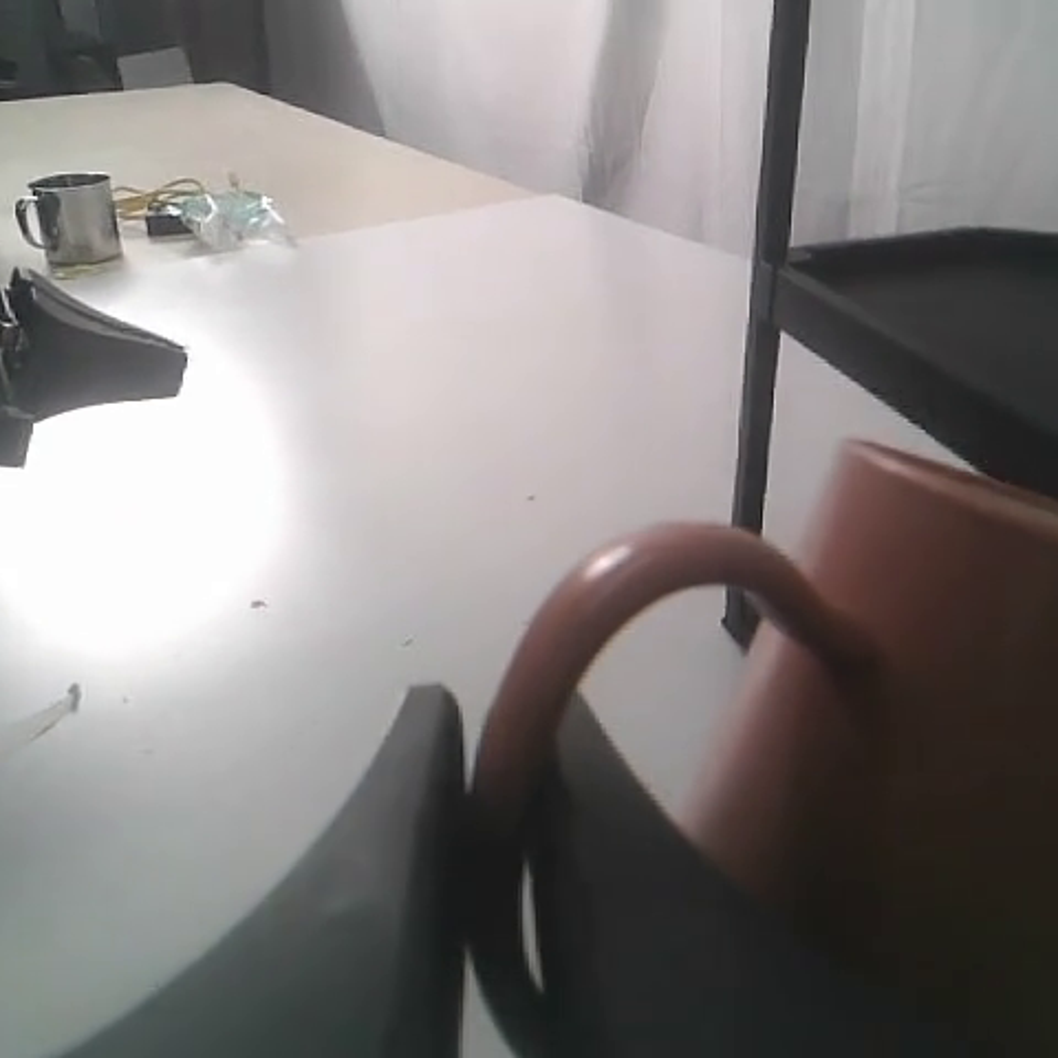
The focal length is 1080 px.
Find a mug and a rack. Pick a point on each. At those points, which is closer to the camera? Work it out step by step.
Mug: at (71, 203), depth ≈ 118.0 cm
Rack: at (1028, 347), depth ≈ 36.1 cm
Depths: 36.1 < 118.0
Answer: rack
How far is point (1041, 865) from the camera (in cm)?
9.7
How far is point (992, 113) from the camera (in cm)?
100.7
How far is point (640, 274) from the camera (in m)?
1.097
